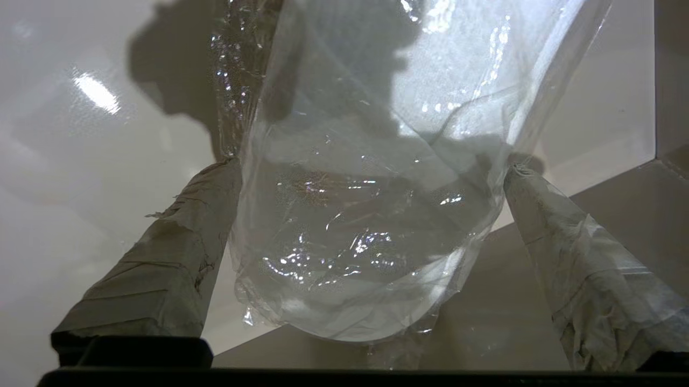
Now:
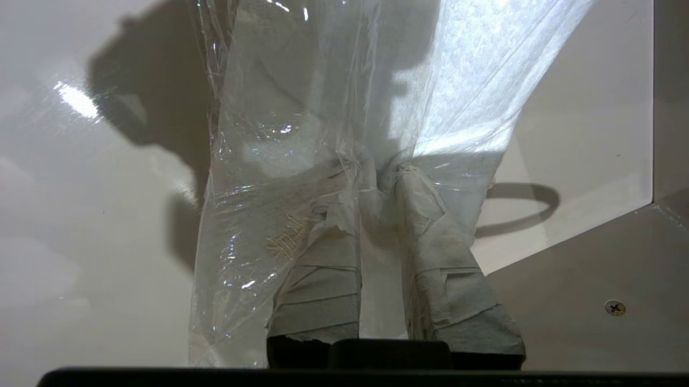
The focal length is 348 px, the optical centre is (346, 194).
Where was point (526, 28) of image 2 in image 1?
out of view
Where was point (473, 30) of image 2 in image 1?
out of view
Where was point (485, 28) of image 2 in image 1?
out of view
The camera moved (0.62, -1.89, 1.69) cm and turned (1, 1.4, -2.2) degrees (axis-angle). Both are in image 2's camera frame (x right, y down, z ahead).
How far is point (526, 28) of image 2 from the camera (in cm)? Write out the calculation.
Match in image 1: out of view, so can't triangulate
Depth by eye ≈ 14.8 cm
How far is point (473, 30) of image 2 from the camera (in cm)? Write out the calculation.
Match in image 1: out of view, so can't triangulate
Depth by eye ≈ 14.8 cm
